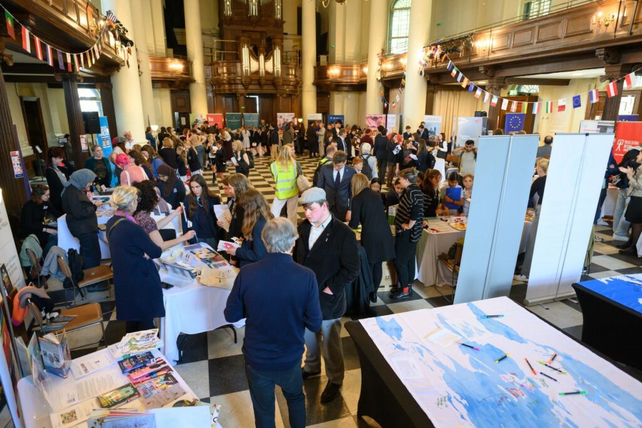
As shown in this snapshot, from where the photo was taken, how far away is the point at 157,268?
9.85 feet

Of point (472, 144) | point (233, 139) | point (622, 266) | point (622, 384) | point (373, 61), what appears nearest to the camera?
point (622, 384)

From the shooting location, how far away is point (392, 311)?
3977mm

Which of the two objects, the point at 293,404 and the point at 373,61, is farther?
the point at 373,61

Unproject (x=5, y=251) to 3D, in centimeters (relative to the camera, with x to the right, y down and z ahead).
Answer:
(-242, 29, 282)

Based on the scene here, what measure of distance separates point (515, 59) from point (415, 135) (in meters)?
2.91

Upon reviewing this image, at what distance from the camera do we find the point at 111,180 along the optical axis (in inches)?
276

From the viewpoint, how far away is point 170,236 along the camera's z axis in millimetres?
4008

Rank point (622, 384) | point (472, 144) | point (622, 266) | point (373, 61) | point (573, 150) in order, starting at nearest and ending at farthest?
point (622, 384)
point (573, 150)
point (622, 266)
point (472, 144)
point (373, 61)

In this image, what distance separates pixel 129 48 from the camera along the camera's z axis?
10.3 m

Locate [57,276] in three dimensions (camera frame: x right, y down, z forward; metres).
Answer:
(-2.75, 0.65, 3.86)

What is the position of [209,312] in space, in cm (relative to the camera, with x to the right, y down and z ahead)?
(-94, 83, 311)

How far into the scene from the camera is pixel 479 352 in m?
2.25

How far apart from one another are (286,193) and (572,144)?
3574 mm

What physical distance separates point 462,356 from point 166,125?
1833 centimetres

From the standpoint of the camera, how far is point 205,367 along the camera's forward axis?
312 centimetres

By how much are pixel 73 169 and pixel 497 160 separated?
7.78m

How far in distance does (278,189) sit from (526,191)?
10.8 feet

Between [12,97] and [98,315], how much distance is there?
1143 cm

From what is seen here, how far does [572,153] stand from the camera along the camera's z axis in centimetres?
364

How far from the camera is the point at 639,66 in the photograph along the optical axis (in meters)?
6.99

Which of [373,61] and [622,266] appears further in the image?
[373,61]
